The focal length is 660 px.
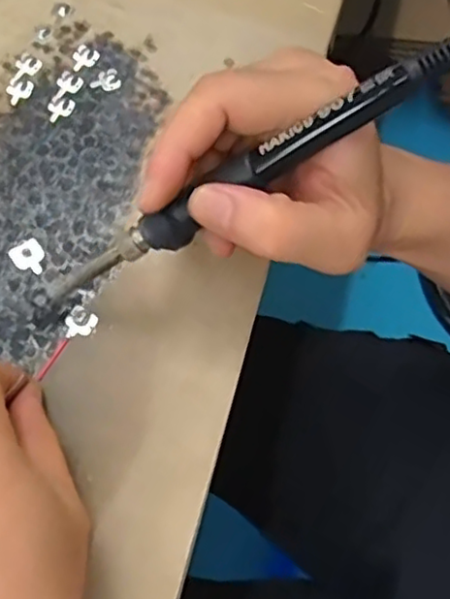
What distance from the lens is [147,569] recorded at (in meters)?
0.266

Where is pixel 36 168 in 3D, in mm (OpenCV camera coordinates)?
(-95, -66, 325)

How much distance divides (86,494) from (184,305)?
0.300ft

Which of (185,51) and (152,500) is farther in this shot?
(185,51)

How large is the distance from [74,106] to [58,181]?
4.5cm

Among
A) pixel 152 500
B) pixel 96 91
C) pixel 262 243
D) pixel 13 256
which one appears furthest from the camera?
pixel 96 91

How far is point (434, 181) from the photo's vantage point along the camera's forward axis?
298 millimetres

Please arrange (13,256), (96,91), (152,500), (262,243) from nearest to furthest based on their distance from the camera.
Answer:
1. (262,243)
2. (152,500)
3. (13,256)
4. (96,91)

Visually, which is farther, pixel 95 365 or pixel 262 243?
pixel 95 365

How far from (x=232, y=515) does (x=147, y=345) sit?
0.303 m

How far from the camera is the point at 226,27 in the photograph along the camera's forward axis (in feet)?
1.203

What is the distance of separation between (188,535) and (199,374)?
0.215 ft

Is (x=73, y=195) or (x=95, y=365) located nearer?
(x=95, y=365)

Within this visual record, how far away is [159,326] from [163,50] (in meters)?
0.158

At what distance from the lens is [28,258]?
30.7cm

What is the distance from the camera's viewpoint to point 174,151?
0.765 ft

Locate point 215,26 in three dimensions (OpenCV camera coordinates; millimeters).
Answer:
(-5, -156, 366)

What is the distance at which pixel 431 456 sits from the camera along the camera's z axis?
43.8 centimetres

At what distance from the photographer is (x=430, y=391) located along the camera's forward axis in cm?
48.2

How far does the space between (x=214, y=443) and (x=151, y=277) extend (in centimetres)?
8.2

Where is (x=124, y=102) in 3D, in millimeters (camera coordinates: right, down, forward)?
(-53, -104, 341)

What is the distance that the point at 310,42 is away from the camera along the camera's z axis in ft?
1.207

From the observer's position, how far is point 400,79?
0.717 ft
